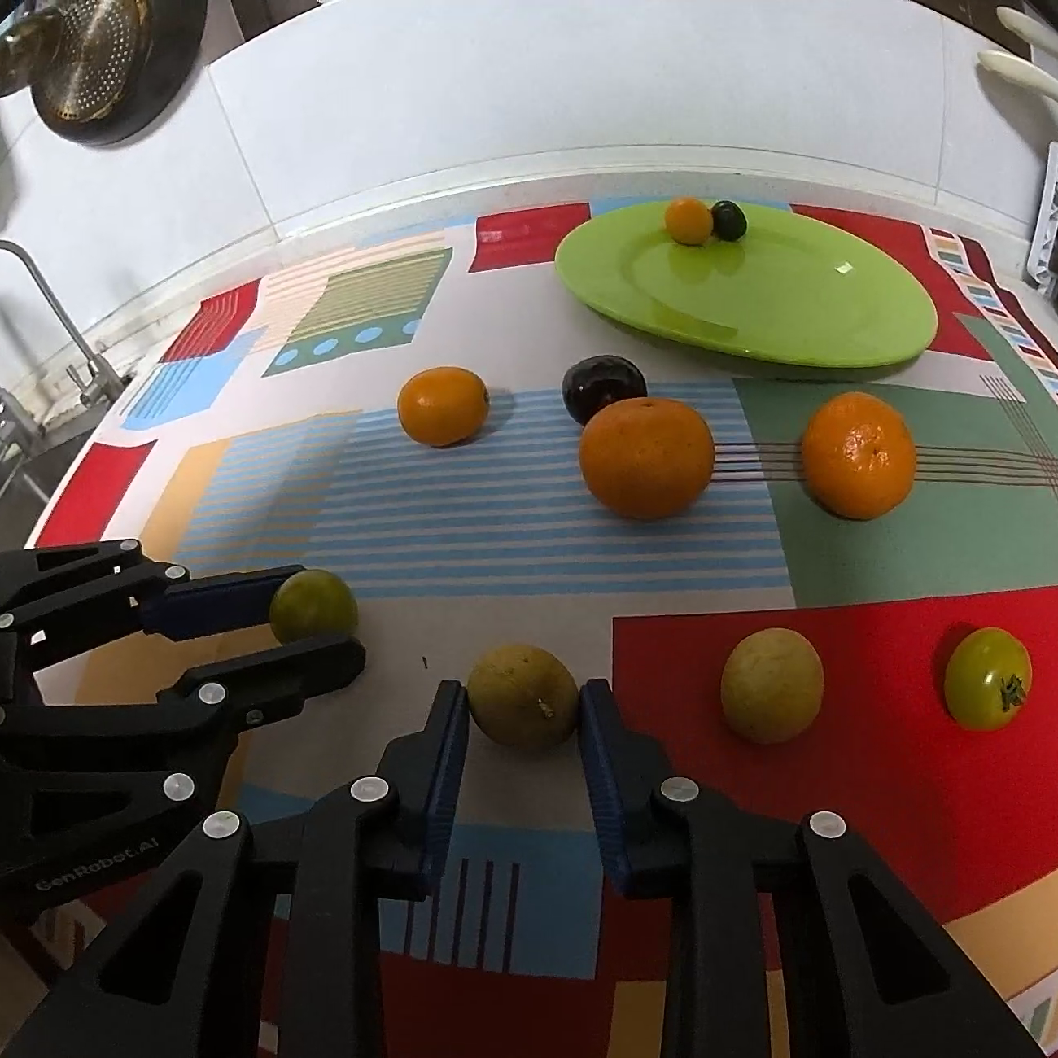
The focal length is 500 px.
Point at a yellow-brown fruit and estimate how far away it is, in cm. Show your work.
Pixel: (524, 694)
Endpoints: (522, 644), (522, 751)
Size in the image = 751 − 644 = 107 px
Real size ≈ 2.6 cm
Distance from the camera = focal length × real size / size in the image = 500 × 2.6 / 107 = 12.1 cm
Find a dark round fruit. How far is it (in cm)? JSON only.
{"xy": [729, 220], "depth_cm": 25.0}
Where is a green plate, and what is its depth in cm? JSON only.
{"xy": [801, 326], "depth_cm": 20.0}
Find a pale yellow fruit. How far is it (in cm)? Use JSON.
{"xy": [772, 684], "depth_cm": 10.1}
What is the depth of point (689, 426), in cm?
13.6
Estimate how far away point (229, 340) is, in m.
0.33
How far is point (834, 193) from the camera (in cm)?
25.4
